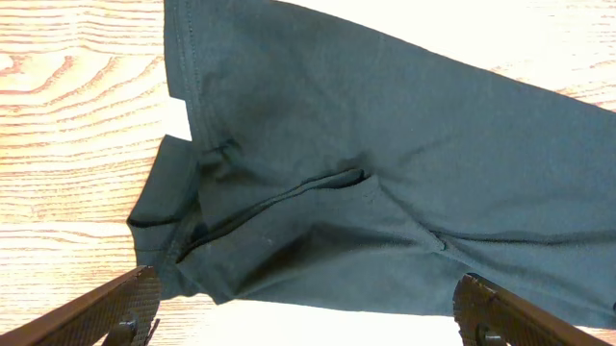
<question>What's the distance from my viewpoint to the spot at pixel (552, 133) (cm)? Tell me briefly.</question>
<answer>Around 25 cm.</answer>
<question>distance camera the spot at pixel (180, 117)
Report lengths in cm. Tell me briefly.</question>
<answer>Looks like 23 cm.</answer>
<question>Please determine how far apart the spot at pixel (552, 133) and the spot at pixel (328, 145) are. Report lengths in cm. Answer in a sentence.</question>
<answer>The distance is about 18 cm.</answer>
<question>The spot at pixel (154, 56) is how far from the camera (cm)? Tell me briefly.</question>
<answer>Estimated at 22 cm.</answer>
<question>Distance from camera to the spot at pixel (540, 129): does it exceed 10 cm? Answer yes or no.</question>
<answer>Yes</answer>
<question>Could you estimate how far the spot at pixel (328, 145) is from the camera (cm)? Answer in a sentence.</question>
<answer>The depth is 24 cm.</answer>
<question>For the log: distance between the spot at pixel (387, 119) and the spot at pixel (540, 129) (cm)? Answer in a sentence.</question>
<answer>They're about 12 cm apart.</answer>
